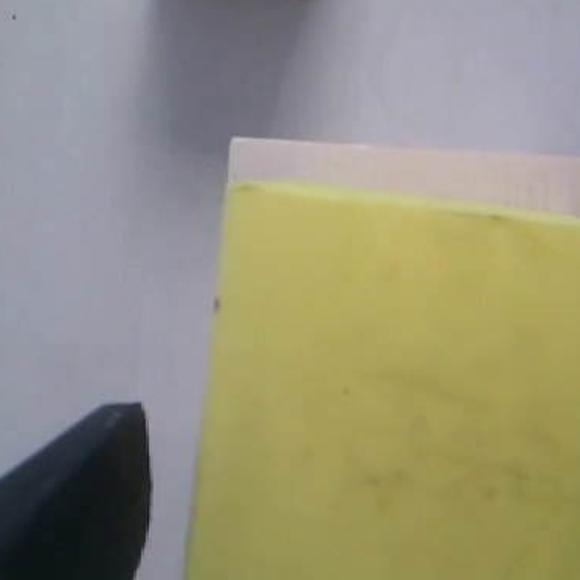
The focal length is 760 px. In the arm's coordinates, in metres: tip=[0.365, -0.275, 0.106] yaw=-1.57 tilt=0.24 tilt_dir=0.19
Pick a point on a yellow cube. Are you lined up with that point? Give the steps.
Yellow cube: pixel (433, 368)
Where the gripper would land: (384, 463)
Offset right in the picture ≈ 0.007 m
Offset up in the picture ≈ 0.020 m
Picture right, in the arm's axes = (cos(yaw), sin(yaw)) = (cos(-1.57), sin(-1.57)) = (0.001, -1.000)
Picture up, in the arm's axes = (-sin(yaw), cos(yaw)) = (1.000, 0.001)
Move = offset right × picture right + offset up × picture up = 0.007 × (0.001, -1.000) + 0.020 × (1.000, 0.001) = (0.020, -0.007) m
Goal = tip + move = (0.365, -0.275) + (0.020, -0.007) = (0.385, -0.282) m
Distance to move = √(0.020² + (-0.007)²) = 0.021 m
Lined up (within 0.02 m)? 0.021 ≥ 0.02, so no
